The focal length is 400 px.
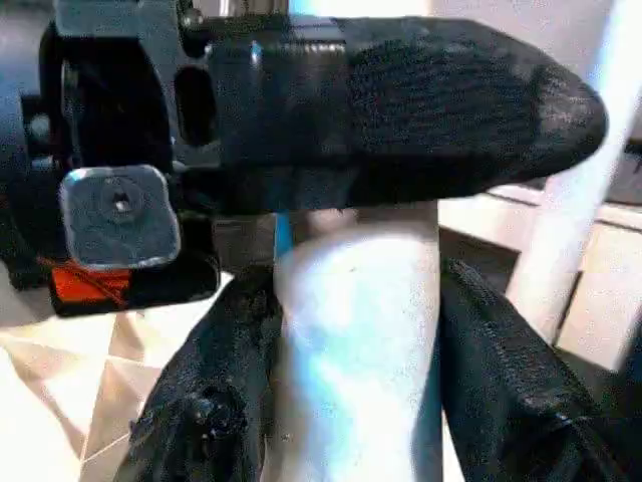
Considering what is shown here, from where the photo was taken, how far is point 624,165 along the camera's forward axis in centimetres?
61.1

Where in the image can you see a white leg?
[356,302]
